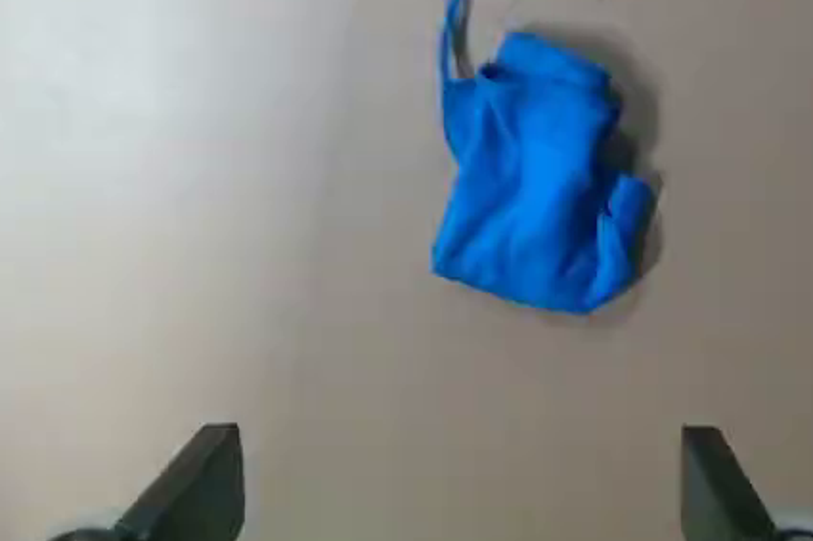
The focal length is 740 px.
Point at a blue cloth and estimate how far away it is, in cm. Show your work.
Position in the image: (540, 226)
Opposite edges: (539, 307), (547, 42)
Span in pixels = √((547 - 539)² + (307 - 42)²) = 265 px
Real span ≈ 14.4 cm
Depth = focal length × real span / span in pixels = 740 × 14.4 / 265 = 40.2 cm
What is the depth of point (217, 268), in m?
0.455
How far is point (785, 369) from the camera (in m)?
0.435
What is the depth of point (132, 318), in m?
0.475
